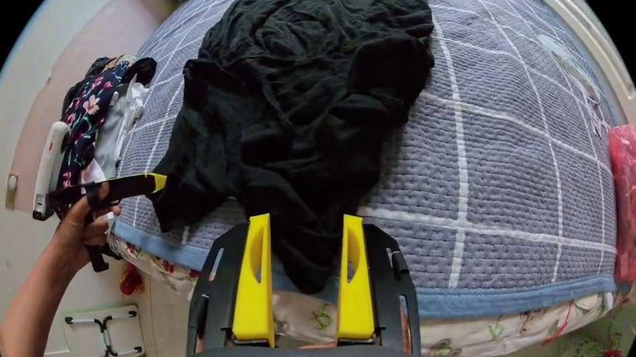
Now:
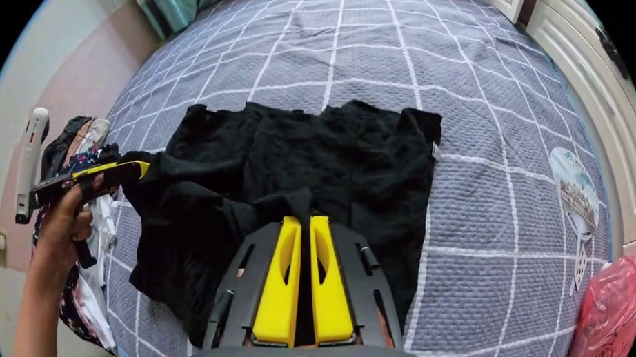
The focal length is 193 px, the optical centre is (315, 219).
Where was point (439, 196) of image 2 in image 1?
[442, 19]
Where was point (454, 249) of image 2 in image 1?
[465, 43]
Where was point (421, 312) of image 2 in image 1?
[456, 73]
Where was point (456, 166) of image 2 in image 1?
[452, 11]
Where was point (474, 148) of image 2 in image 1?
[465, 8]
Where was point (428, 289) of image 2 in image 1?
[454, 59]
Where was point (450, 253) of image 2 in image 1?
[464, 45]
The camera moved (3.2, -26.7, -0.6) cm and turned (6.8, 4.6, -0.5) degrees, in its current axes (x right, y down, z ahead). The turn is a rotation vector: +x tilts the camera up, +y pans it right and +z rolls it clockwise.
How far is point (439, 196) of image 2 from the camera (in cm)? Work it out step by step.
Match in image 1: (442, 19)
Lens distortion: too large to triangulate
Depth by eye ~ 22.0 cm
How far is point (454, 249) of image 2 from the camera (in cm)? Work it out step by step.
Match in image 1: (465, 43)
Lens distortion: too large to triangulate
Depth by eye ~ 20.2 cm
